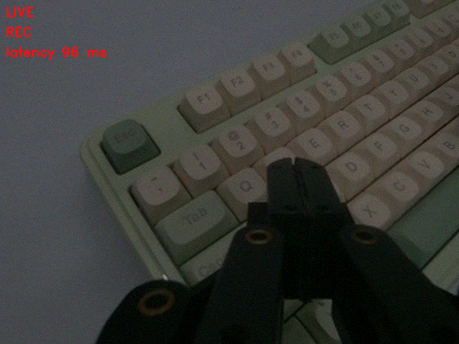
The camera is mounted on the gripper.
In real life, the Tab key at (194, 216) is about 1.0 inches long.
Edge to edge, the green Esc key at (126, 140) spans 0.8 inches.
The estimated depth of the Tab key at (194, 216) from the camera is 4.7 inches.
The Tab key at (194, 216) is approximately 0.7 inches in width.
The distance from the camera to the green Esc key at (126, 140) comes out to 5.1 inches.
